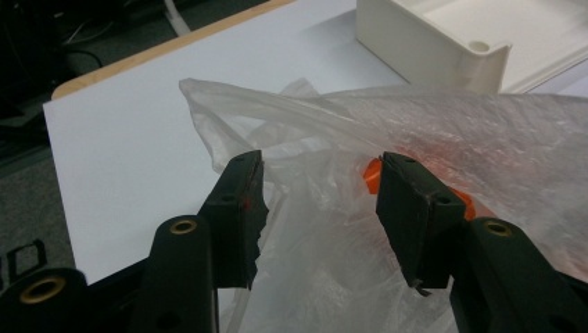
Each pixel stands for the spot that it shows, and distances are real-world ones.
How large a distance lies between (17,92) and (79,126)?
1.221 metres

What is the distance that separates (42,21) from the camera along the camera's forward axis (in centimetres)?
151.3

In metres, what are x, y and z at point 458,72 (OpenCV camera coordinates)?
(0.146, -0.083, 0.266)

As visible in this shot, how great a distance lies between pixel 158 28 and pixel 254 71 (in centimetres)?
152.1

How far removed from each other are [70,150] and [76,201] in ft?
0.234

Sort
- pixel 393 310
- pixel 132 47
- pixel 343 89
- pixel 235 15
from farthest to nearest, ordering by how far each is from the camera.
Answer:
1. pixel 132 47
2. pixel 235 15
3. pixel 343 89
4. pixel 393 310

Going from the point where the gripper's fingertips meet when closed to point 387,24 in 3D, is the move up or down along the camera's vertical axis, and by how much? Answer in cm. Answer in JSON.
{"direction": "up", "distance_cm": 15.9}

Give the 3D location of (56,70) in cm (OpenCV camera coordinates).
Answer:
(-100.1, -40.7, 125.6)

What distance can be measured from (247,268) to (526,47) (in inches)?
17.16

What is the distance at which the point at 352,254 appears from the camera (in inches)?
8.83

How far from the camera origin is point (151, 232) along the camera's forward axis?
263 mm

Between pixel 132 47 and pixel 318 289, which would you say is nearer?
pixel 318 289

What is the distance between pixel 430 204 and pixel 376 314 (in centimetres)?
16.3

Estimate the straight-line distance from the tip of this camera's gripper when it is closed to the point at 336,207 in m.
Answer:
0.128

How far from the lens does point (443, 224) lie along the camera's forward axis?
7.3 cm

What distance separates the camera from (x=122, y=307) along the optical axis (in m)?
0.061

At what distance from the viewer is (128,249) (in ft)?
0.841

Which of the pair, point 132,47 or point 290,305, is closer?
point 290,305

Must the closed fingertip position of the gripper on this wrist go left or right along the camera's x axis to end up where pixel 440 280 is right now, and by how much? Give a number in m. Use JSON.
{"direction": "right", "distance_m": 0.028}

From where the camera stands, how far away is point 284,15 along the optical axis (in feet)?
1.425

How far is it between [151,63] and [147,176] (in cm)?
18.2

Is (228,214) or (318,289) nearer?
(228,214)

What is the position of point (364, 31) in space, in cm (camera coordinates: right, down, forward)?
(8.4, -16.4, 36.2)

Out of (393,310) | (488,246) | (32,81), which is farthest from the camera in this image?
(32,81)

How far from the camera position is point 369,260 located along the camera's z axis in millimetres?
221

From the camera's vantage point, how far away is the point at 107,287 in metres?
0.062

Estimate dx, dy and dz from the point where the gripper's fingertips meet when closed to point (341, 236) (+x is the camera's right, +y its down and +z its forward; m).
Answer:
(0.027, 0.046, 0.117)
